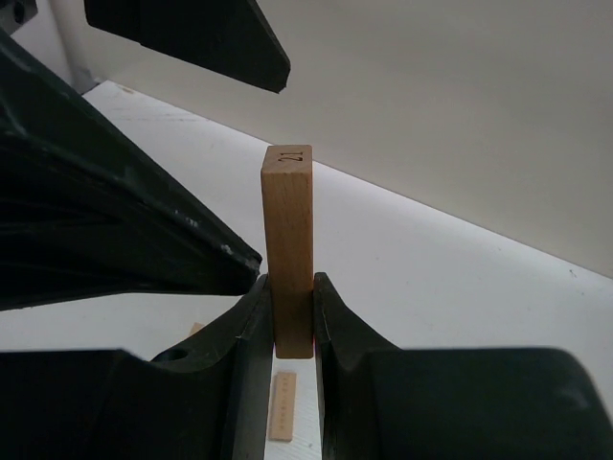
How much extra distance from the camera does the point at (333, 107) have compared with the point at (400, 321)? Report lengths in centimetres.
8.4
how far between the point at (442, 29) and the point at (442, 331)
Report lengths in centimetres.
41.3
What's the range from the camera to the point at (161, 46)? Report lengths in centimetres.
14.7
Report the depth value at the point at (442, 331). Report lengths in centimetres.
54.8
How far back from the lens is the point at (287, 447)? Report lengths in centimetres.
42.7
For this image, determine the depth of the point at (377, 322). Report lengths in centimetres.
54.2
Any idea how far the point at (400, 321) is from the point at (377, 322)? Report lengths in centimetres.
3.5
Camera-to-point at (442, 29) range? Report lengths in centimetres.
48.8
